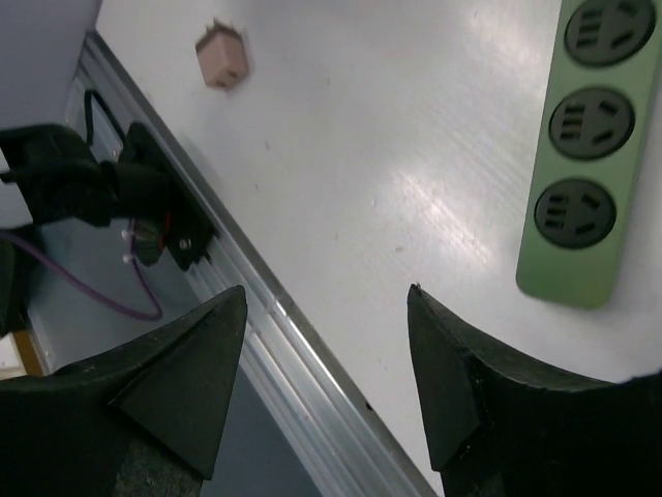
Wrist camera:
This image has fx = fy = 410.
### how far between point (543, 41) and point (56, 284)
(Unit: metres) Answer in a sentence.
From point (543, 41) to point (56, 284) it is 0.792 metres.

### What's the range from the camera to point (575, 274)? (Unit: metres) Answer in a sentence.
Point (575, 274) lies at roughly 0.207 metres from the camera.

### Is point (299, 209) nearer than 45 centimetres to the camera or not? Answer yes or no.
yes

